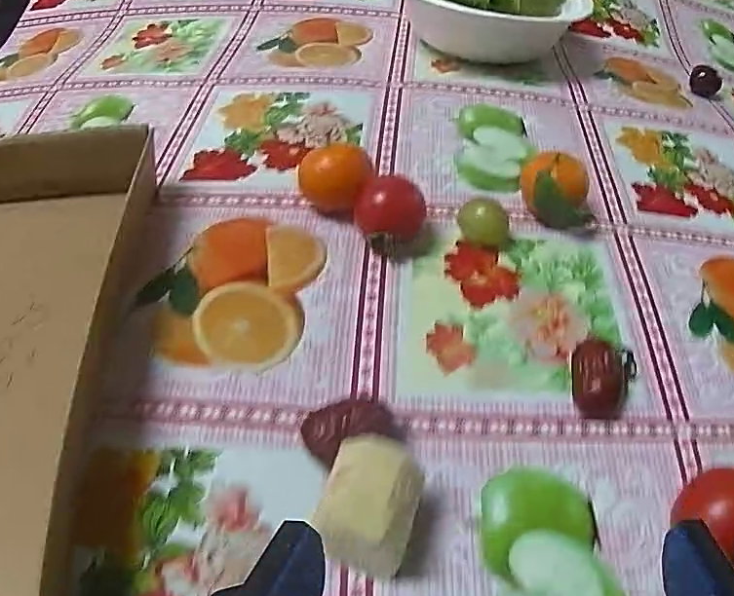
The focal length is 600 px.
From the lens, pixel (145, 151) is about 27 cm away.
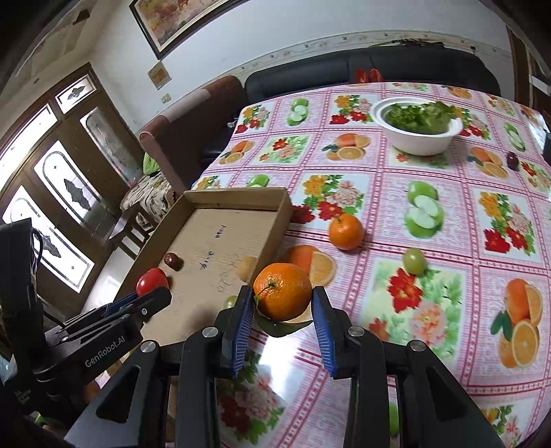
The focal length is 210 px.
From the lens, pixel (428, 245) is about 17 cm away.
